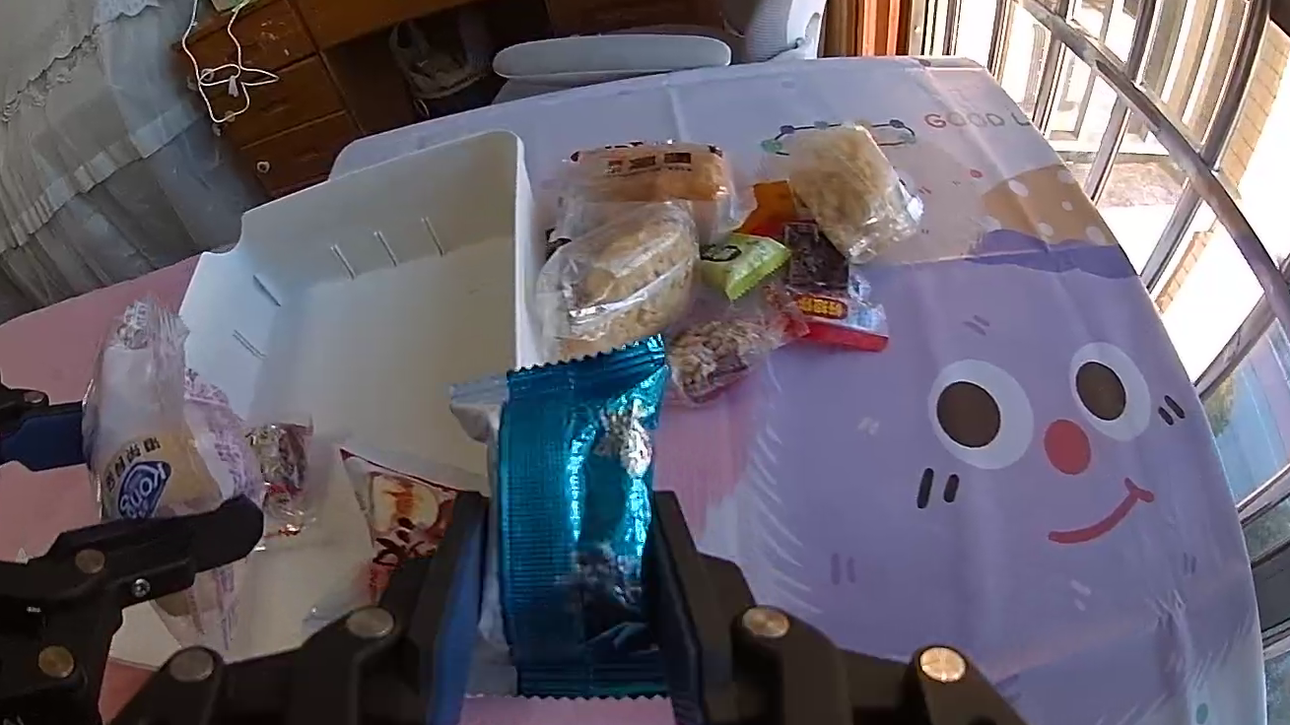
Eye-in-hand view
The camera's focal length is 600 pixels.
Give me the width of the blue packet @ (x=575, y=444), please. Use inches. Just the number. 1.1
